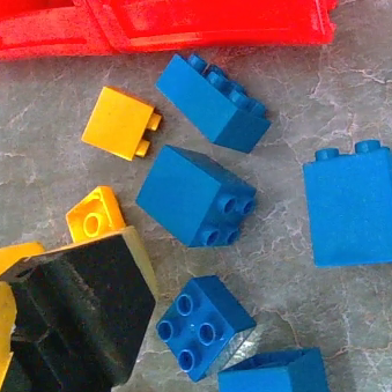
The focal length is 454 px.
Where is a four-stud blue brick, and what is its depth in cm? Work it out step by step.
Position in the image: (204, 323)
Edge pixels: (173, 352), (235, 298)
Size in the image = √((235 − 173)² + (352 − 298)²) = 82 px
Real size ≈ 3.5 cm
Distance from the camera = focal length × real size / size in the image = 454 × 3.5 / 82 = 19.4 cm
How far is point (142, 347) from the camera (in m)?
0.23
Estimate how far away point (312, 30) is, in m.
0.18
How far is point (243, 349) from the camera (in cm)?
20.5
